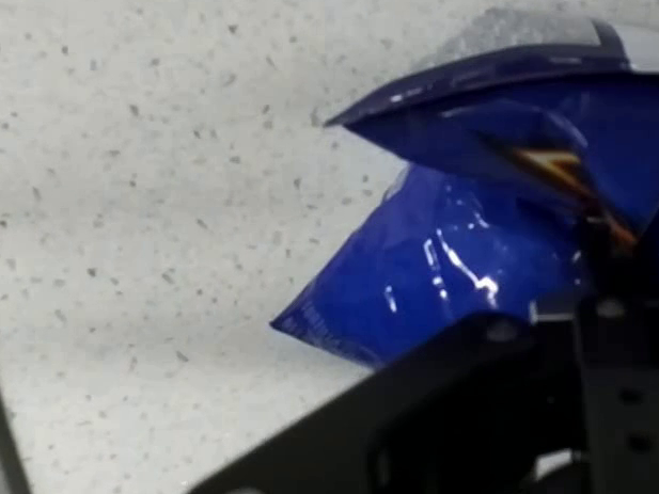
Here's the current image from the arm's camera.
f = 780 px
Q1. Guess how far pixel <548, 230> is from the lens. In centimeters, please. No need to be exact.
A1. 16

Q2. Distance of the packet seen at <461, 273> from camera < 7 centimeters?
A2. no

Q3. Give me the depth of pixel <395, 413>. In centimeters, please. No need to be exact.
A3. 10

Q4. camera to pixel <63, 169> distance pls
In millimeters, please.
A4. 231

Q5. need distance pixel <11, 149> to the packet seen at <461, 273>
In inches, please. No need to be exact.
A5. 5

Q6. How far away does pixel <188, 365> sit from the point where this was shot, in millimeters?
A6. 260

